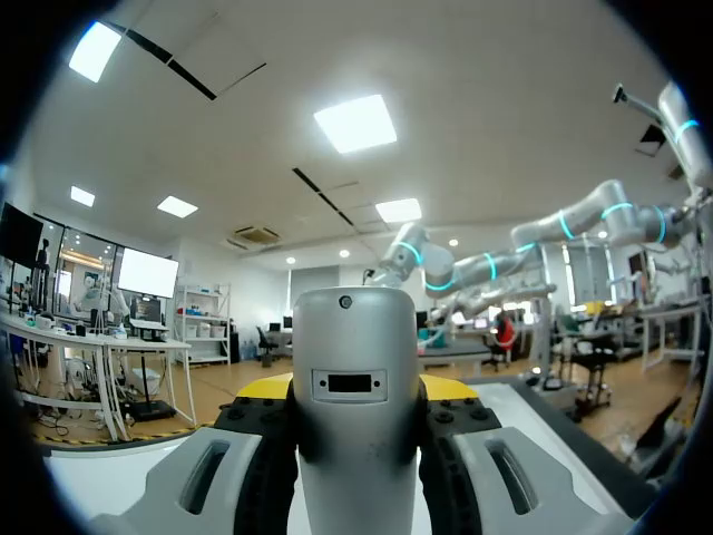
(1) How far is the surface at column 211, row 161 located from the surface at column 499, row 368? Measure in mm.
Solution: 5341
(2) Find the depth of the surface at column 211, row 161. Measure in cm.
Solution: 202.6
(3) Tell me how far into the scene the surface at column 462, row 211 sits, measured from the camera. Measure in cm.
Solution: 344.0
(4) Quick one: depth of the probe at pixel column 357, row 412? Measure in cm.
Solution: 7.3
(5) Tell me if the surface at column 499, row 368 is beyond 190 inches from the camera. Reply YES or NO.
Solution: NO
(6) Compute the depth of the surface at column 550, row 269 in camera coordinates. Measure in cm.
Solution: 422.1
